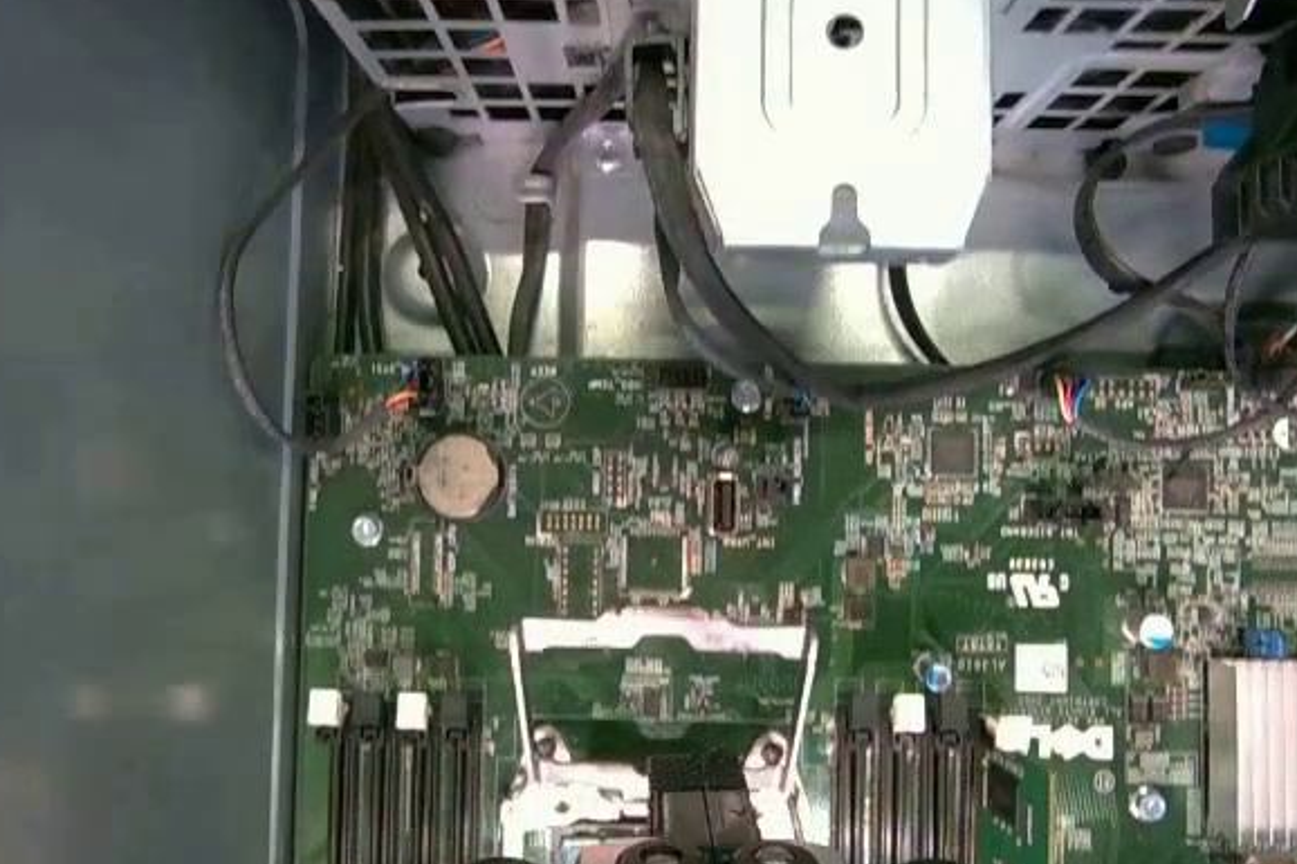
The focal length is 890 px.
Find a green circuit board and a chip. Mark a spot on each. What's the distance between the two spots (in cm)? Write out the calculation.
Green circuit board: at (957, 537), depth ≈ 22.1 cm
Chip: at (952, 443), depth ≈ 22.2 cm
Offset across the image ≈ 2.3 cm
Depth offset = 22.2 - 22.1 = 0.1 cm
Straight-line distance = sqrt(offset across the image^2 + depth offset^2) = sqrt(2.3^2 + 0.1^2) = 2.3 cm
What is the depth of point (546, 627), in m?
0.22
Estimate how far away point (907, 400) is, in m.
0.21
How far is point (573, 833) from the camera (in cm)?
20.5
